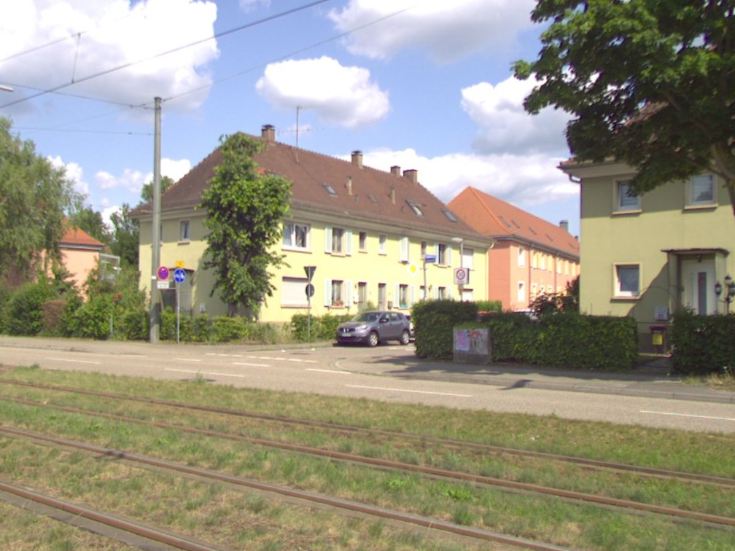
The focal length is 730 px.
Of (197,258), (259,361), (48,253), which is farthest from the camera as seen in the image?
(48,253)

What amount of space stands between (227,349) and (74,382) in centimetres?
1271

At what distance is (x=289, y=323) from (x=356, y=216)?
1097 centimetres

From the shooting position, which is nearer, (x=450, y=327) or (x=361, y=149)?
(x=450, y=327)

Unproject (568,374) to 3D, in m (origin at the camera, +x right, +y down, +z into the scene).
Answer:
(4.43, 2.15, 16.83)

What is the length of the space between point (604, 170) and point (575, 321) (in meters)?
7.55

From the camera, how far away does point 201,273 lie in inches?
1416

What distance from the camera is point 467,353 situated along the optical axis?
22.2 m

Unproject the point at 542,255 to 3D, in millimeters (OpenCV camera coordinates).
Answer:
(15813, -1765, 68930)

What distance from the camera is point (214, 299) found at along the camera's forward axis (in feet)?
116

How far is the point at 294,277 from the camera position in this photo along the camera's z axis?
121 ft

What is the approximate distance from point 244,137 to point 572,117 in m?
17.7

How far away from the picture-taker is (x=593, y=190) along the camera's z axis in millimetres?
26077

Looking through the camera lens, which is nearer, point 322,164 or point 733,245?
point 733,245

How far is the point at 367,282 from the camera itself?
1649 inches

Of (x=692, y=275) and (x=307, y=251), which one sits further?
(x=307, y=251)

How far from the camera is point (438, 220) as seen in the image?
48595mm

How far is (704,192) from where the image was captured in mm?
24273

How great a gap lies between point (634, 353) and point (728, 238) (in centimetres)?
620

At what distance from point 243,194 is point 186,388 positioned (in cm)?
1930

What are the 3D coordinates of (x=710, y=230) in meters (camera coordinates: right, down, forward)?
(10.57, -1.35, 23.97)

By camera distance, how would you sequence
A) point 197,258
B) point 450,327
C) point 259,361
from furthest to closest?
point 197,258 > point 450,327 > point 259,361

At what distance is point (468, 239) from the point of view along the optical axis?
5224 cm
